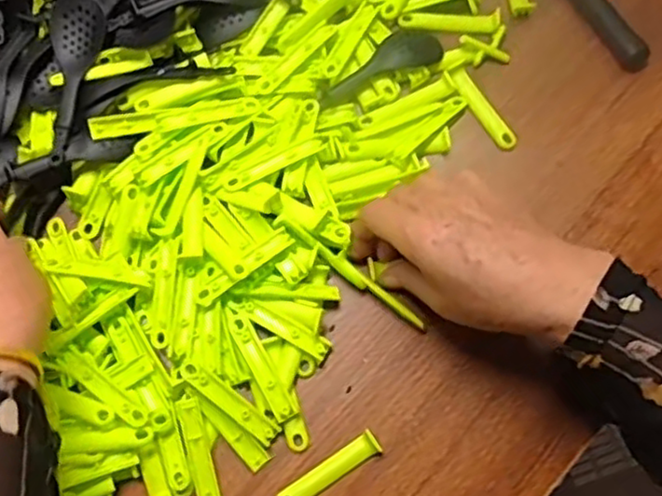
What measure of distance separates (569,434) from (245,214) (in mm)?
260

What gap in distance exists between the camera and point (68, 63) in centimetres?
50.3

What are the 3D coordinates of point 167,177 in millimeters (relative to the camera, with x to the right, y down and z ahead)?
(-115, -49, 483)

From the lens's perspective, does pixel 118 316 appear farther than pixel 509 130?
No

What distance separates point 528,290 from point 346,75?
0.233 metres

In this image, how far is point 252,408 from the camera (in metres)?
0.438

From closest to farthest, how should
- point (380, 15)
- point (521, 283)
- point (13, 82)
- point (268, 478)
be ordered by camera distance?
1. point (521, 283)
2. point (268, 478)
3. point (13, 82)
4. point (380, 15)

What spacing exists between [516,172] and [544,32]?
0.123 meters

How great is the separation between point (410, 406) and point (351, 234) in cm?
12.1

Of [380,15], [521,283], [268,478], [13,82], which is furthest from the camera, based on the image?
[380,15]

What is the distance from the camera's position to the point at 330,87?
1.717 ft

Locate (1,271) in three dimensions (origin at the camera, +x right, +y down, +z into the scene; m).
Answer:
(-0.185, 0.014, 0.378)

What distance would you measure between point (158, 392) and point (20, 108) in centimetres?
23.5

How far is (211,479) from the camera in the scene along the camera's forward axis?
0.431 m

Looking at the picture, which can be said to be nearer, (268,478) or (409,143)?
(268,478)

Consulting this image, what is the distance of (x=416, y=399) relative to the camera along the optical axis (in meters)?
0.457

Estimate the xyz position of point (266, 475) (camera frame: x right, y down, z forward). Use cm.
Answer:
(-4.2, 14.8, 43.5)

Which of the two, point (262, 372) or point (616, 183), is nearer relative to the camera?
point (262, 372)

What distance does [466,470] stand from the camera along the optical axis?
440mm

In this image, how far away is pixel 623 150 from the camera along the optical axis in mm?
520

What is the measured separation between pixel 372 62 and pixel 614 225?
0.211 m

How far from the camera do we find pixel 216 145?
499 millimetres

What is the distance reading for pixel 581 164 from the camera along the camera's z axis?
51.3 centimetres
